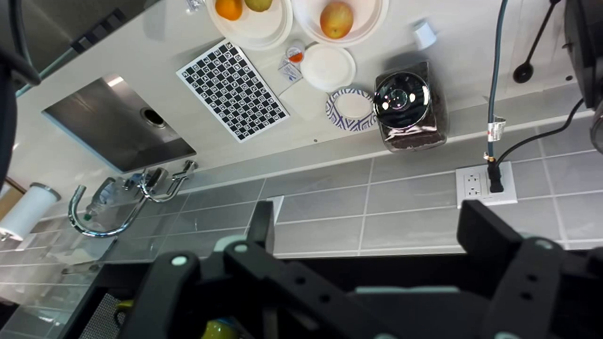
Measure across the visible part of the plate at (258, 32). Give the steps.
Real size ≈ 19.5 cm
Edges: (215, 25), (292, 25)
Apparent size = 292 - 215 = 77 px
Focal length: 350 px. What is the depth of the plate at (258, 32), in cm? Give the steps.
Depth = focal length · real size / apparent size = 350 · 19.5 / 77 = 88.6 cm
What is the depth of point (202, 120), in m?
1.167
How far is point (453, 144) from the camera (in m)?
0.849
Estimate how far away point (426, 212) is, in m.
0.769
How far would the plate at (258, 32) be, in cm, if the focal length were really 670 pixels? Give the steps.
Depth = focal length · real size / apparent size = 670 · 19.5 / 77 = 169.7 cm
